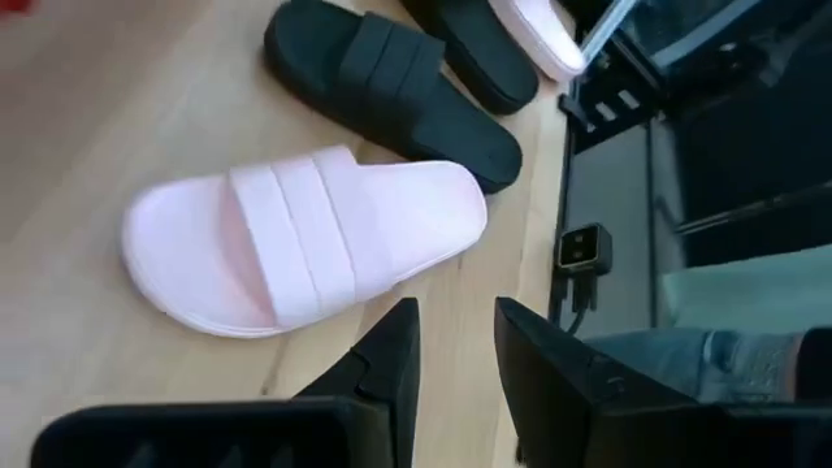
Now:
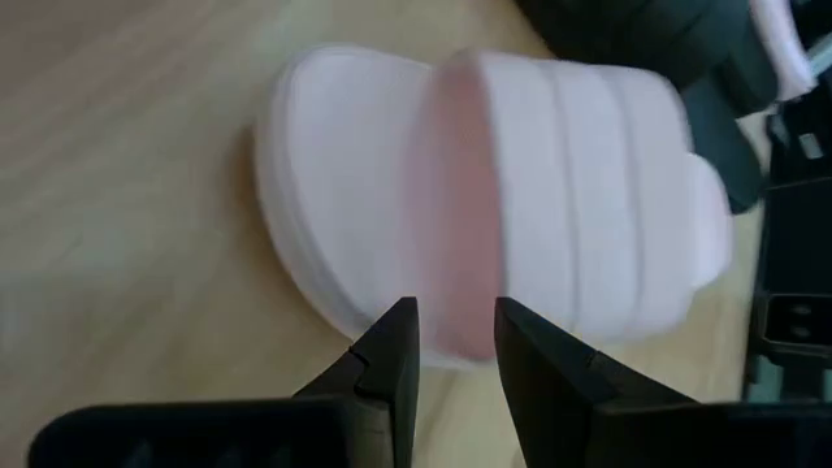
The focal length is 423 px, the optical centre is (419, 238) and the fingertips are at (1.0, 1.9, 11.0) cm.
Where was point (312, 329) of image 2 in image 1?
[196, 341]
